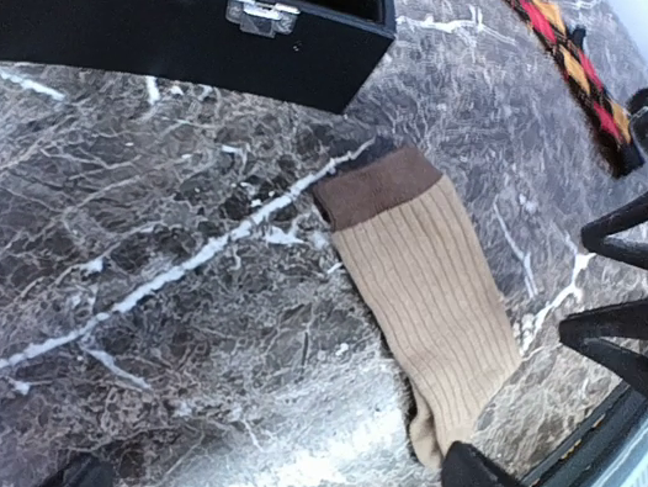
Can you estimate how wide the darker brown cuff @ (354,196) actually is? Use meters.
Maybe 0.026 meters.
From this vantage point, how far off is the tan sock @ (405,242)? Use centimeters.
Estimated at 22.7 centimeters.
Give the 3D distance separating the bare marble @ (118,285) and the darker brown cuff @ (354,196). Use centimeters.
It's about 13.0 centimeters.
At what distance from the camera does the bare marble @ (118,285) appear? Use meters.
I'd say 0.198 meters.
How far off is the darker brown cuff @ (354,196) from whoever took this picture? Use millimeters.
224 millimeters.
